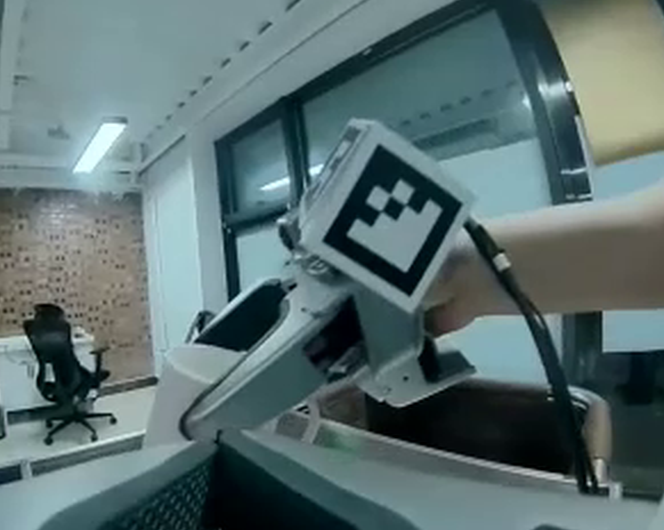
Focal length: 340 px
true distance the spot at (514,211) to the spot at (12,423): 14.0 ft
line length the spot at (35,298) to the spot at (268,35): 10.9 ft
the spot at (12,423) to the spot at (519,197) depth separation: 1.4 ft
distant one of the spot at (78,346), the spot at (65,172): The spot at (65,172)
